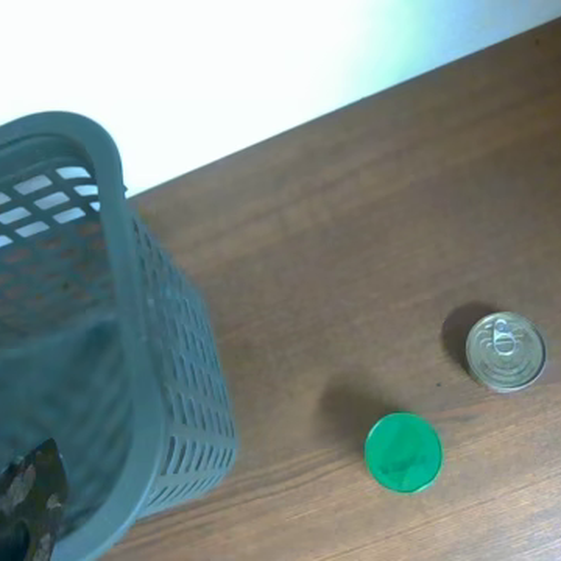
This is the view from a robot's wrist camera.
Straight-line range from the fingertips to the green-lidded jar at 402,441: 355 millimetres.
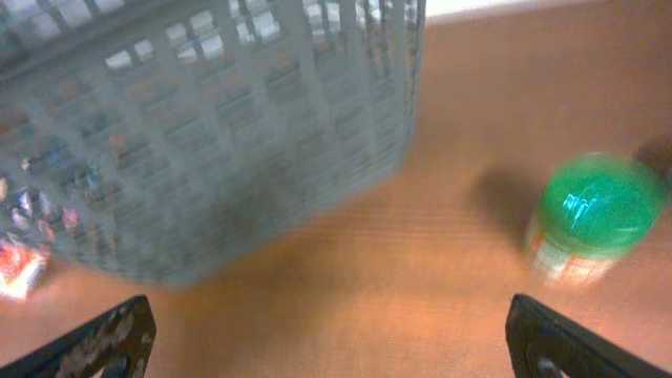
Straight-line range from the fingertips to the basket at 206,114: 165 millimetres.
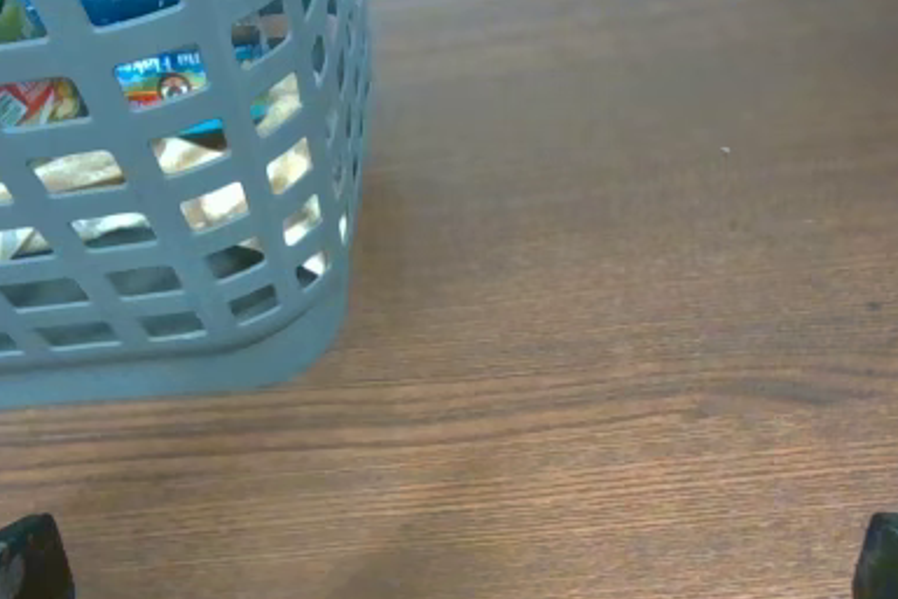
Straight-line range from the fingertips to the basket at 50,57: 158 millimetres.
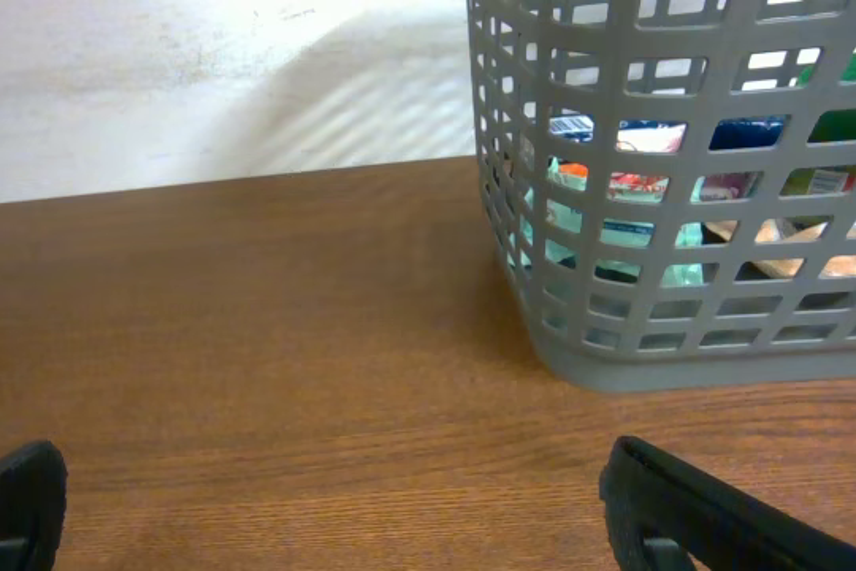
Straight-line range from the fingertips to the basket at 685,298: 238 millimetres.
